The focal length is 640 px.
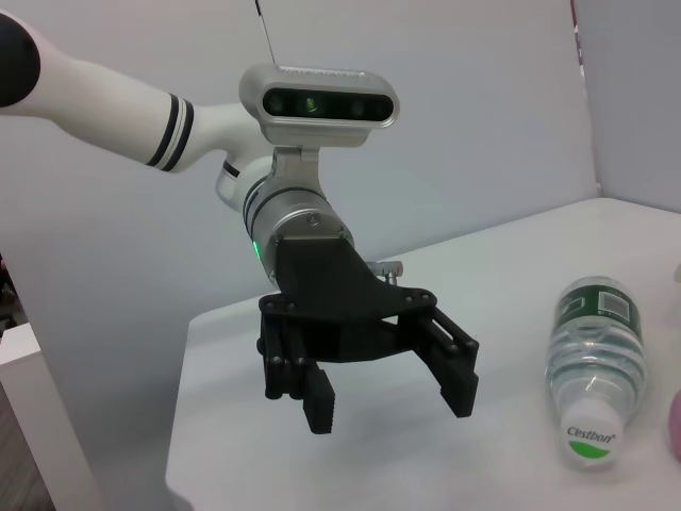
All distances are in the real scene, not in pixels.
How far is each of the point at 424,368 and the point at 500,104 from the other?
0.46 metres

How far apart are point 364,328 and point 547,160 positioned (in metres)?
0.65

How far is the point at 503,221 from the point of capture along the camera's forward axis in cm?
90.9

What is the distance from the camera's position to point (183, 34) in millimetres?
766

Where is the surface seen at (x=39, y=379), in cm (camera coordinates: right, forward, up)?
(-75.3, 159.3, -30.0)

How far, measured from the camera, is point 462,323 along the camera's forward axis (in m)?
0.62

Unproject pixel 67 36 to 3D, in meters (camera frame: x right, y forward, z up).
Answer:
(-0.321, 0.745, 0.252)

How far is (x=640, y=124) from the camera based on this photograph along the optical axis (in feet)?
2.57

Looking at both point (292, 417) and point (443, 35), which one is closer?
point (292, 417)

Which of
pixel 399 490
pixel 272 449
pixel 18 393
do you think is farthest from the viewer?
pixel 18 393

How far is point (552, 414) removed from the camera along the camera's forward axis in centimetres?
43.6

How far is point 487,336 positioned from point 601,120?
1.426ft

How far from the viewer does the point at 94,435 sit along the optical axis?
2.925 feet

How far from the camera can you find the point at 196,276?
85.1cm

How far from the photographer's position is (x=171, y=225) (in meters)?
0.83

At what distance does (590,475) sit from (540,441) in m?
0.04

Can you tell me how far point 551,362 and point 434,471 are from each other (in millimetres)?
102

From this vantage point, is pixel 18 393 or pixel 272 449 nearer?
pixel 272 449

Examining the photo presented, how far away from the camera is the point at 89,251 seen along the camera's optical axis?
2.680 feet

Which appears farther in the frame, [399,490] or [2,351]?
[2,351]

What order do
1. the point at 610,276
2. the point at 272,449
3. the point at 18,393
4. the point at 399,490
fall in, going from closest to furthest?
the point at 399,490
the point at 272,449
the point at 610,276
the point at 18,393

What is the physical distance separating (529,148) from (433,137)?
13.8 centimetres

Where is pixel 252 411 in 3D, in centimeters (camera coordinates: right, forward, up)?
(-8.1, 54.8, -13.1)
